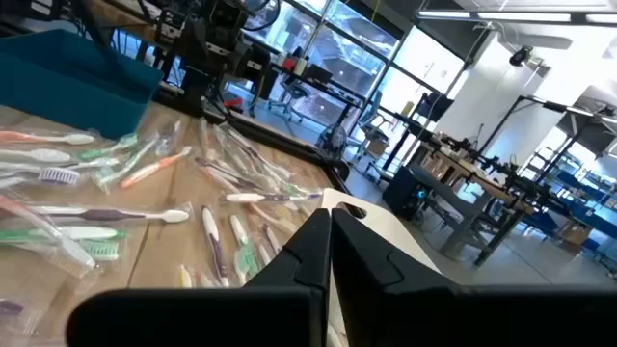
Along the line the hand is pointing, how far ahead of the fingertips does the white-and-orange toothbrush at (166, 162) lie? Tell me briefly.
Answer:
Looks like 0.328 m.
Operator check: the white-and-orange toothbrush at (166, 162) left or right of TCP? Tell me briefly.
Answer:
Looks like left.
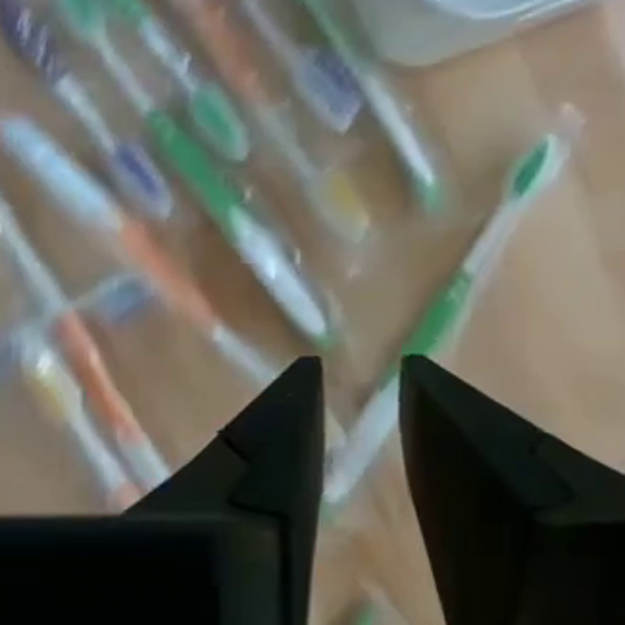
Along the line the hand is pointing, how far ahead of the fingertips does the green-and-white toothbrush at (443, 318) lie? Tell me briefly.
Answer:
Looks like 0.146 m.
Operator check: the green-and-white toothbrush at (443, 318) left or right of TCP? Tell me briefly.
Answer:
Looks like right.
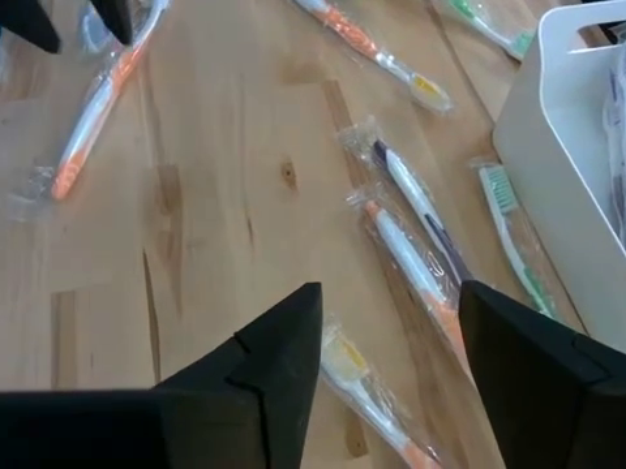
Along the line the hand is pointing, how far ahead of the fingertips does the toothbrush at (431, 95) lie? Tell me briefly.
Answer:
Looks like 0.195 m.
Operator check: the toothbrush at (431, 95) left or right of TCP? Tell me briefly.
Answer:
Looks like right.
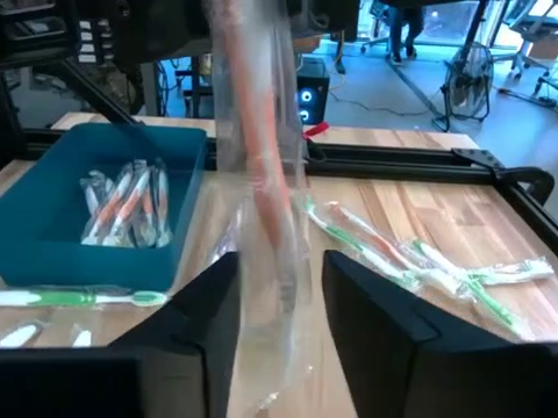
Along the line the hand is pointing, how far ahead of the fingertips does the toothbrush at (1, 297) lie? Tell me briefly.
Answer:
Looks like 0.197 m.
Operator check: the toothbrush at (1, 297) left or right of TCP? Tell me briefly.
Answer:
Looks like left.
